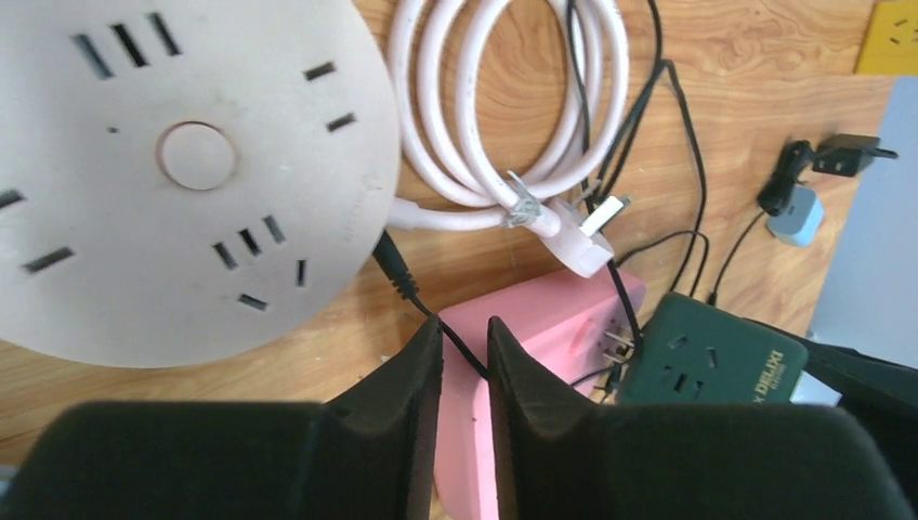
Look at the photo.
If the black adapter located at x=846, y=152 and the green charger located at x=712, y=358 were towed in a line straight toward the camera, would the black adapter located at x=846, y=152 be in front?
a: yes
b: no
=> b: no
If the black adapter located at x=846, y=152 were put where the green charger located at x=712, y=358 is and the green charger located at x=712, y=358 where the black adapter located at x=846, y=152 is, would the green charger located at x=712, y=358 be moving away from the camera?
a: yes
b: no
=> a: yes
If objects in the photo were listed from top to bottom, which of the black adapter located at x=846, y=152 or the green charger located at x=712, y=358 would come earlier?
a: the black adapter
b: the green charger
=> a: the black adapter
